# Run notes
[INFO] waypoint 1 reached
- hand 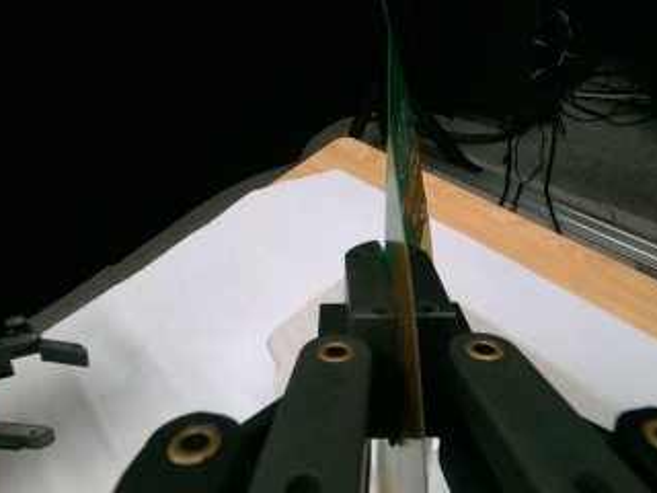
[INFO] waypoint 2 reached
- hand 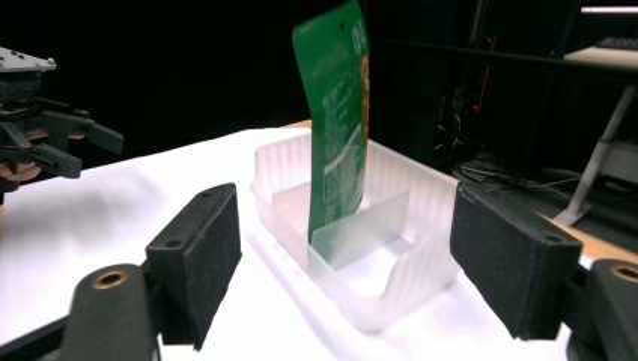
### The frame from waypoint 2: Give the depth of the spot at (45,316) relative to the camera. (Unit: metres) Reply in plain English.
0.29 metres or so.

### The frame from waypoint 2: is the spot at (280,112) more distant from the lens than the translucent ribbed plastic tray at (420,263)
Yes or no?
Yes.

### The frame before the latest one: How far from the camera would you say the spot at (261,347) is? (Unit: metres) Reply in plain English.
Depth: 0.46 metres.

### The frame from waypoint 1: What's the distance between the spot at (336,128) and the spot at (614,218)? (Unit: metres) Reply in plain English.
I get 0.96 metres.

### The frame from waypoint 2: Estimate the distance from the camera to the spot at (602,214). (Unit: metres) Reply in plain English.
The spot at (602,214) sits about 1.56 metres away.

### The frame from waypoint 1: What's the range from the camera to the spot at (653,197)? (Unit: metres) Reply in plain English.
Maybe 1.32 metres.

